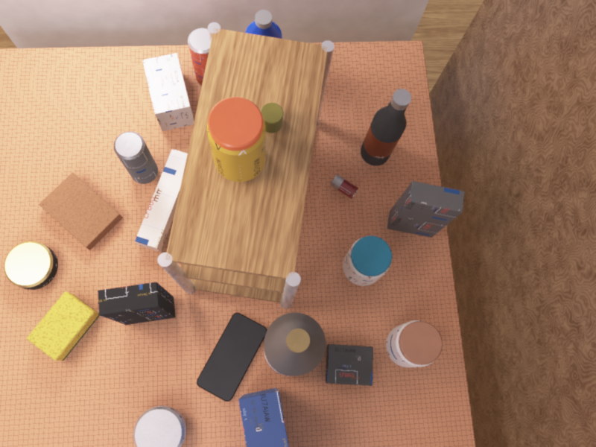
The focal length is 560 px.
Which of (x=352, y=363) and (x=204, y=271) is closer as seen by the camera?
(x=204, y=271)

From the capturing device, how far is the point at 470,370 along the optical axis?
1.26 m

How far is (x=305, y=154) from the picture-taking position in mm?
826

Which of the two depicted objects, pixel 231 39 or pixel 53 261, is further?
pixel 53 261

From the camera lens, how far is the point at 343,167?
1118 millimetres

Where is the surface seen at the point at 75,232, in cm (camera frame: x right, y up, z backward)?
(-40.7, -1.6, -102.6)

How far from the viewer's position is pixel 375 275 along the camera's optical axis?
3.151ft

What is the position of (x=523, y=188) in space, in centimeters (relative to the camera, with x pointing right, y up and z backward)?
(39.0, 6.1, -97.1)

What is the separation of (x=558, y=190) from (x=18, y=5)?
1066 mm

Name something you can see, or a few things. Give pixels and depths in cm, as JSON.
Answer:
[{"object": "box", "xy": [136, 303], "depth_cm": 85.8}, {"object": "can", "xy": [30, 265], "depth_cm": 99.8}, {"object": "cylinder", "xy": [273, 117], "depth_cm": 80.1}]

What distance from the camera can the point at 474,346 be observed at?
4.029ft

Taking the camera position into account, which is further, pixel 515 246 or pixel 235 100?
pixel 515 246

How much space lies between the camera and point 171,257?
77.5 centimetres

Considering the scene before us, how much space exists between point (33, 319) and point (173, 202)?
325mm

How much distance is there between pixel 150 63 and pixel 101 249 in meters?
0.36

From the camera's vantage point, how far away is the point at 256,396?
798 mm

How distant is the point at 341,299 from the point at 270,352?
299 mm

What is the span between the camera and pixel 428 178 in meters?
1.12
